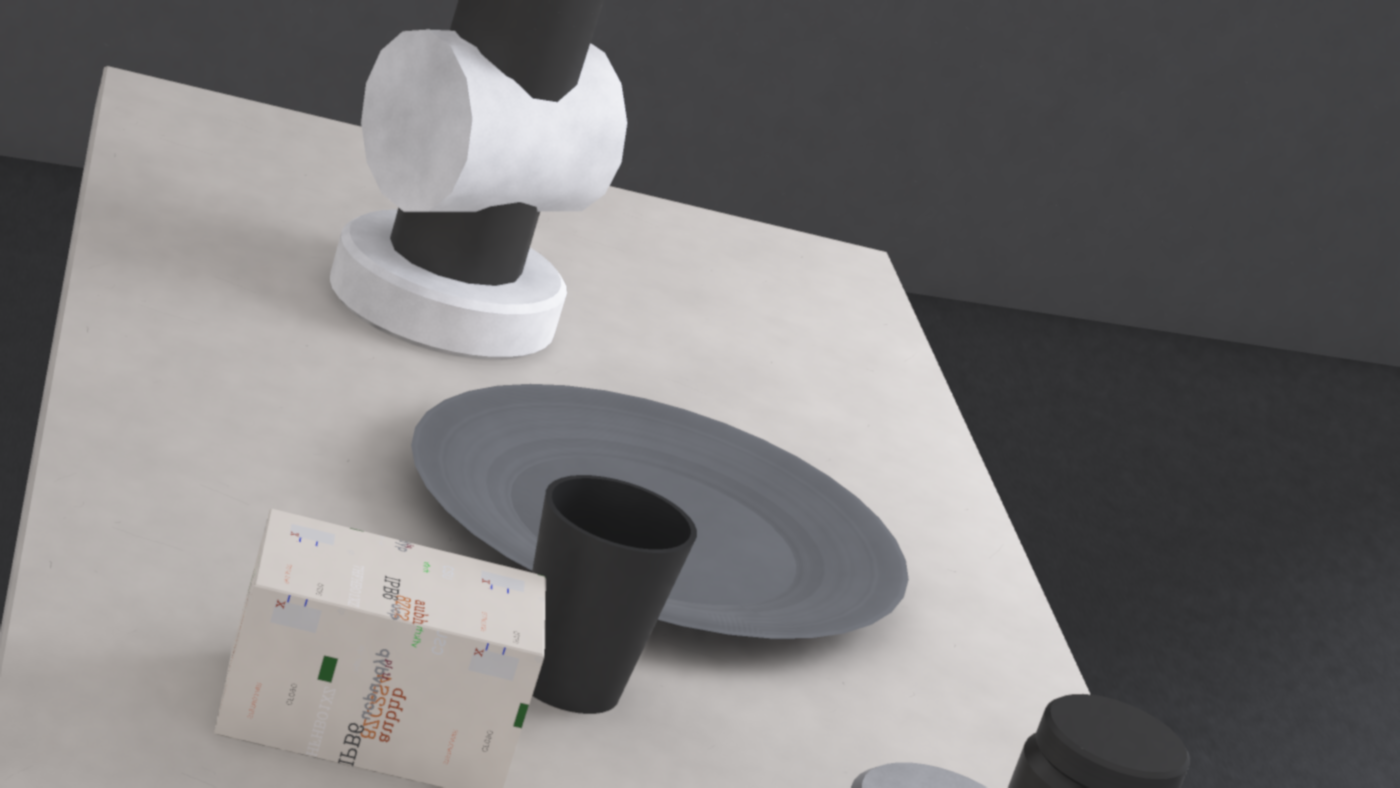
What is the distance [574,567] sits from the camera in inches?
53.96

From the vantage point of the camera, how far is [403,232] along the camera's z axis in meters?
1.757

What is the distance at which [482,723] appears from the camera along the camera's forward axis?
1298 millimetres

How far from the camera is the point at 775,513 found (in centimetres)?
165.6

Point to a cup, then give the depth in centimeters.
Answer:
[603, 584], 137.0 centimeters

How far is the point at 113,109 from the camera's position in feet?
6.367

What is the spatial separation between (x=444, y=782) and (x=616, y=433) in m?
0.405

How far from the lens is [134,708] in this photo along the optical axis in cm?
129.6

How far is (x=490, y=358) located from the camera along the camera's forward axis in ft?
5.738

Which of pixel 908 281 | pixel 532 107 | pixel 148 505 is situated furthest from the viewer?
pixel 908 281

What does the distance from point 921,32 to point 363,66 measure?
31.66 inches

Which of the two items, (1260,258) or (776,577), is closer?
(776,577)

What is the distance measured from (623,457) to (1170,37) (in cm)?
297.1

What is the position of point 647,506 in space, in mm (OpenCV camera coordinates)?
(-24, 52, 1423)

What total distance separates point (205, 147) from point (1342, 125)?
9.957 ft

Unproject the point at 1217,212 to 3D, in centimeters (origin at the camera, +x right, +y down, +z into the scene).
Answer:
(78.2, -27.4, 466.5)

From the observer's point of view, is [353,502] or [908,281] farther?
[908,281]

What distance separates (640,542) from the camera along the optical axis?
1.427 meters
